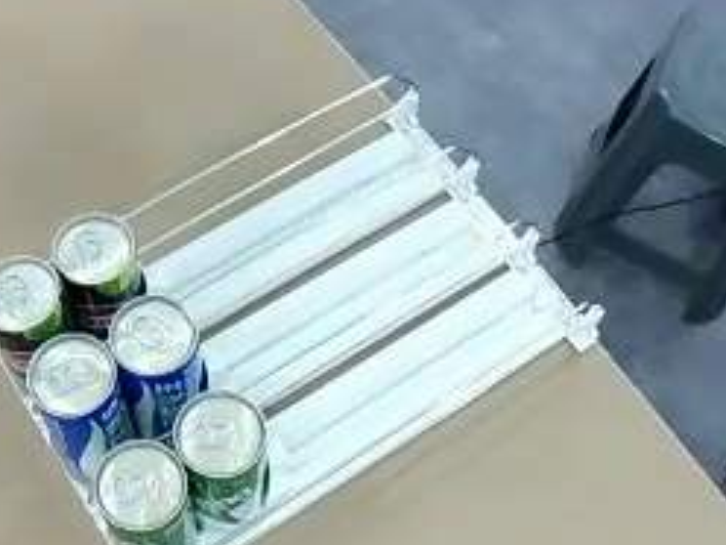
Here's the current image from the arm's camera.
If the green can at <221, 432> were nudged slightly to the left from the camera's view, would the green can at <221, 432> and the blue-and-white can at <71, 373> end up further apart or closer together? -> Closer together
Which way would a fan aimed from the green can at <221, 432> at the blue-and-white can at <71, 373> push the air, left or right as seen by the camera? -> Left
